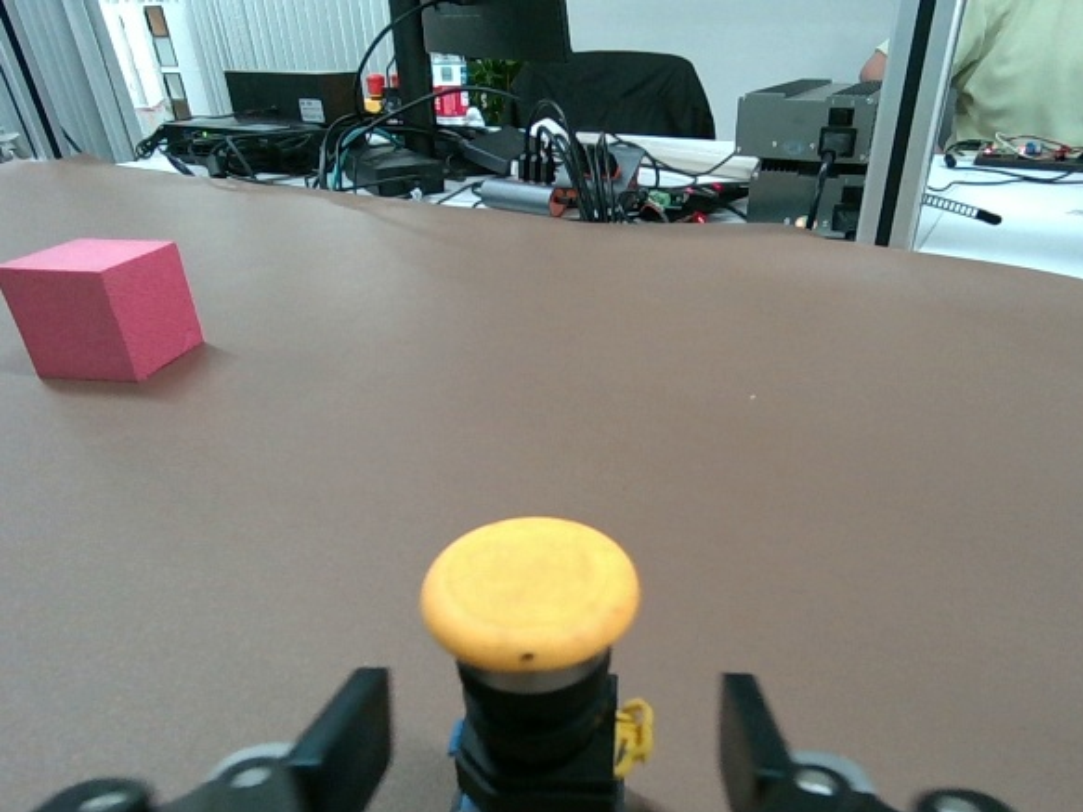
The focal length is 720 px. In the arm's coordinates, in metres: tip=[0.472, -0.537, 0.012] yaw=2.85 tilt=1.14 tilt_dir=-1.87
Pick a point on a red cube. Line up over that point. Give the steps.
Red cube: pixel (101, 307)
Spot straight below the gripper: (555, 726)
Error right in the picture ≈ -0.235 m
Error up in the picture ≈ 0.233 m
Picture right, in the arm's axes = (cos(yaw), sin(yaw)) = (cos(2.85), sin(2.85)) = (-0.958, 0.287)
Picture up, in the arm's axes = (-sin(yaw), cos(yaw)) = (-0.287, -0.958)
Move = error right × picture right + error up × picture up = -0.235 × (-0.958, 0.287) + 0.233 × (-0.287, -0.958) = (0.158, -0.291) m
Target = tip + move = (0.472, -0.537) + (0.158, -0.291) = (0.630, -0.828) m
Length of the move = √(0.158² + (-0.291)²) = 0.331 m
Already lined up (within 0.02 m)? 0.331 ≥ 0.02, so no
